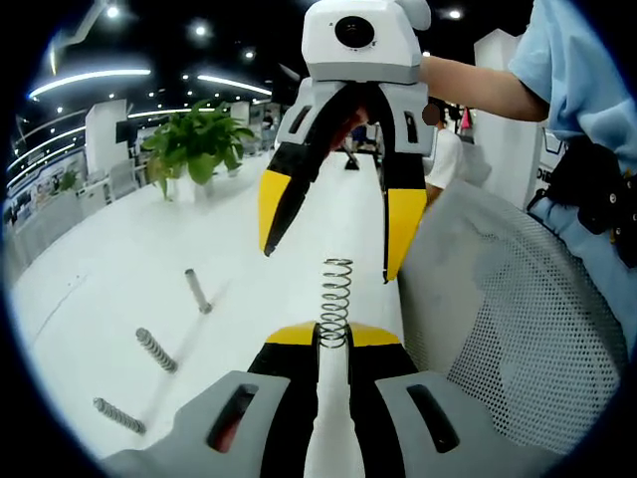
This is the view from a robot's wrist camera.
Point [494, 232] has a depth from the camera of 17.4 centimeters.
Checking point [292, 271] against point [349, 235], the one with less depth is point [292, 271].
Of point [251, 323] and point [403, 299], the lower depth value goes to point [251, 323].
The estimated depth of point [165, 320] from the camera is 18.8 centimeters.
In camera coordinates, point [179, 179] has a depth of 51.0 centimeters.
